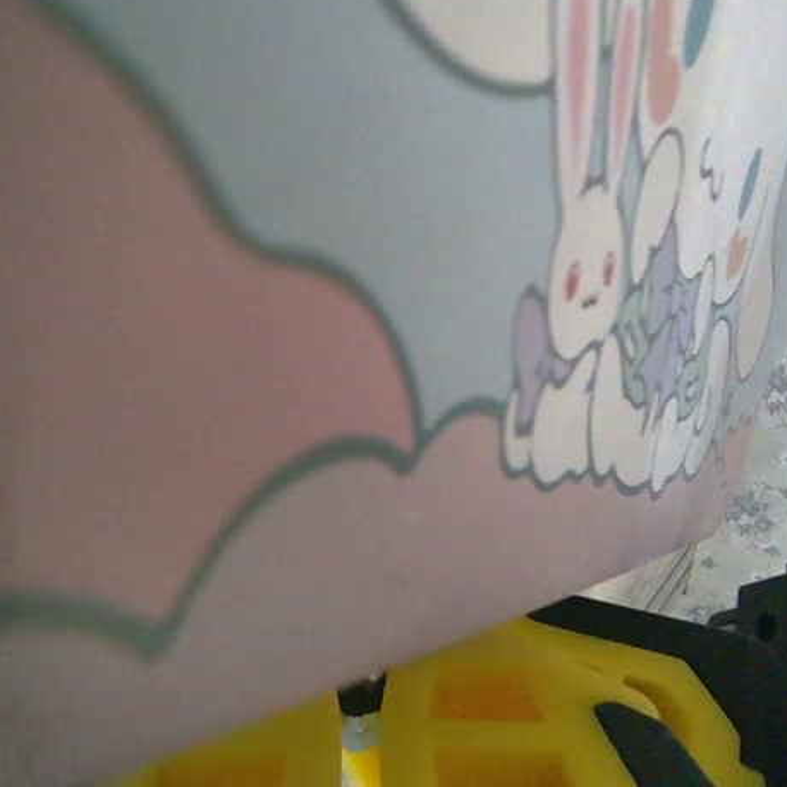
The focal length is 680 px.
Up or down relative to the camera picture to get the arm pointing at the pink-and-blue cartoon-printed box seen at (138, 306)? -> up
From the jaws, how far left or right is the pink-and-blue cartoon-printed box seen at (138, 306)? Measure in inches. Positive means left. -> +0.5
